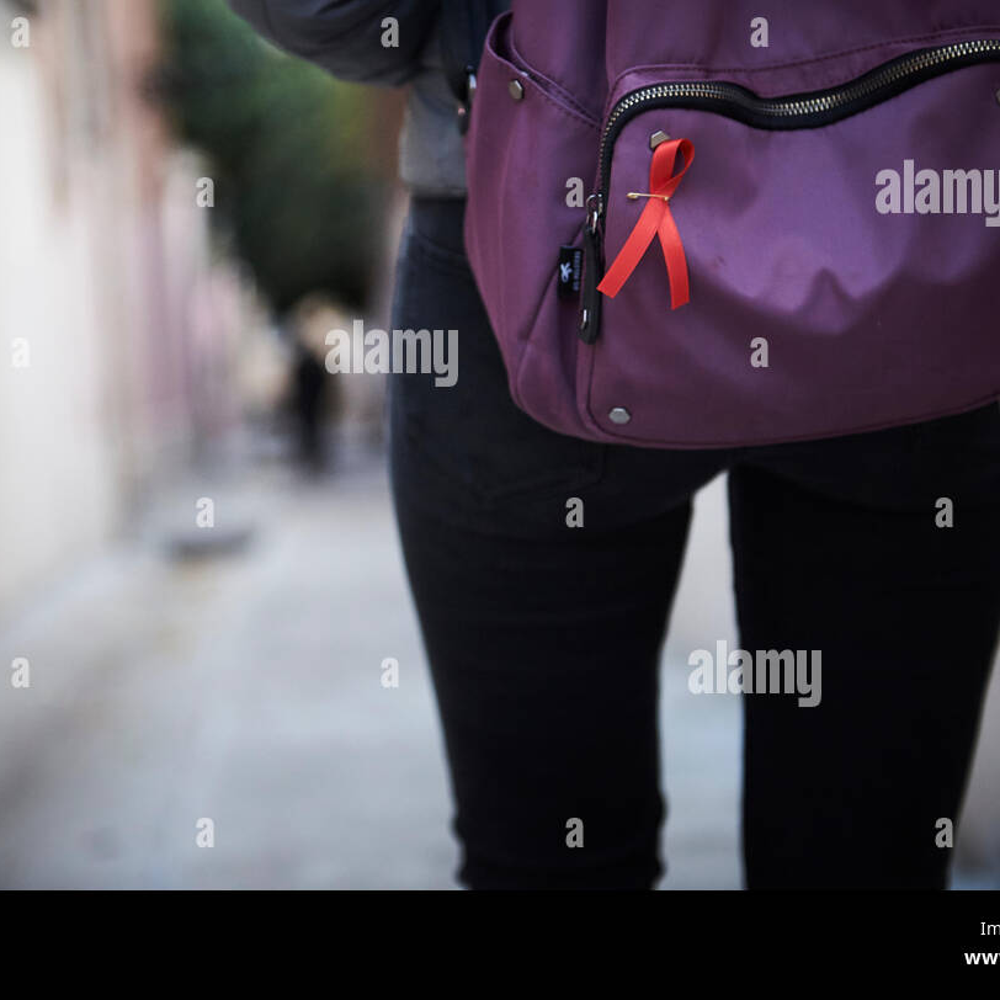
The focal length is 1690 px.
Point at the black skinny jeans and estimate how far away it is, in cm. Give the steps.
Location: (611, 600)
Edges: (400, 532), (982, 691)
Size in the image = √((982 − 400)² + (691 − 532)²) = 603 px
Actual size ≈ 33.3 cm
Distance from the camera = focal length × actual size / size in the image = 1690 × 33.3 / 603 = 93.3 cm
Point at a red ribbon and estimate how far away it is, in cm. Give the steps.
Location: (657, 225)
Edges: (615, 294), (677, 138)
Size in the image = √((677 − 615)² + (294 − 138)²) = 168 px
Actual size ≈ 7.7 cm
Distance from the camera = focal length × actual size / size in the image = 1690 × 7.7 / 168 = 77.5 cm
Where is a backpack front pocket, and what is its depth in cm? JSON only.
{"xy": [823, 249], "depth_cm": 77.4}
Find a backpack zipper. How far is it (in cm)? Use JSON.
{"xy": [782, 116], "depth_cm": 78.4}
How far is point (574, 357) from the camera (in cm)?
82.4
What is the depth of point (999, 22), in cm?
78.4
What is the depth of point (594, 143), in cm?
81.0
